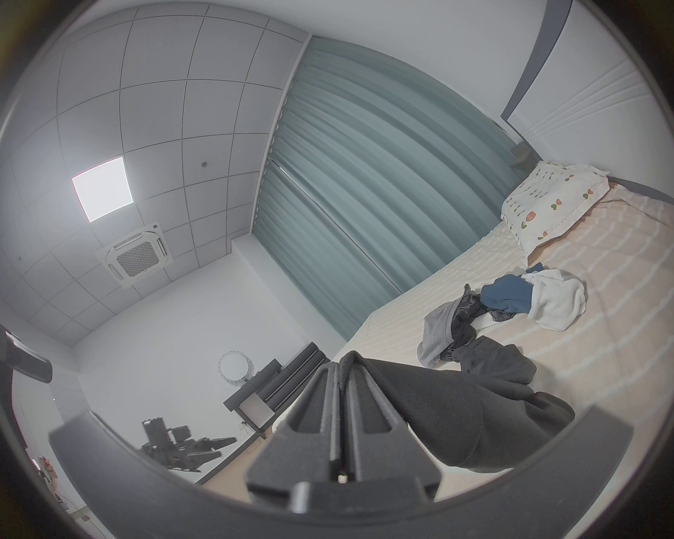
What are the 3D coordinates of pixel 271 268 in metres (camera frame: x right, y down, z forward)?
(-1.189, -0.015, 3.208)

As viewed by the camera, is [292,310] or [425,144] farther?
[292,310]

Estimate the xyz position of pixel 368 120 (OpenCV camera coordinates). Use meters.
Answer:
(0.281, -1.327, 1.319)

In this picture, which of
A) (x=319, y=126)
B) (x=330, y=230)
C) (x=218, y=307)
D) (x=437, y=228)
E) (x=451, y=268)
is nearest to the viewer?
(x=451, y=268)

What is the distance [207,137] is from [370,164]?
174.7cm

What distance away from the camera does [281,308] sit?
3.02 m

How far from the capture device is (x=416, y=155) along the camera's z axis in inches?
49.47

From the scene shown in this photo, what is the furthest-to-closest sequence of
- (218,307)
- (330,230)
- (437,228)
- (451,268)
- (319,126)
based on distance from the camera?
(218,307) > (330,230) > (319,126) > (437,228) > (451,268)

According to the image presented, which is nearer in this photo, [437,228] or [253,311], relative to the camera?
[437,228]

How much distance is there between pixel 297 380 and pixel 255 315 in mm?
1325

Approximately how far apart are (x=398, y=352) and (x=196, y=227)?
116.16 inches

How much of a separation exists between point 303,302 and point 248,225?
178.7 centimetres

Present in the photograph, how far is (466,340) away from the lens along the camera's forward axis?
1.489 ft

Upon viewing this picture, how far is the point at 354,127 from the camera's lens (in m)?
1.43

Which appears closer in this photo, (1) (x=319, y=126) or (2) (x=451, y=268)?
(2) (x=451, y=268)

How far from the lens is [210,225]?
245.3 centimetres

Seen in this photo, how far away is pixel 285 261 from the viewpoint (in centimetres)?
310.9

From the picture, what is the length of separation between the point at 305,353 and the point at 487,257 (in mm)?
2736

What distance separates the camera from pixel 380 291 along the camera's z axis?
6.981ft

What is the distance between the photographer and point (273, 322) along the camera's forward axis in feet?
10.08

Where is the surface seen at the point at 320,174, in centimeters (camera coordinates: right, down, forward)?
(-17.9, -106.4, 188.9)

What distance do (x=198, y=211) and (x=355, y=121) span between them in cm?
226.8

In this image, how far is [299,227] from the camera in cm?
249.1
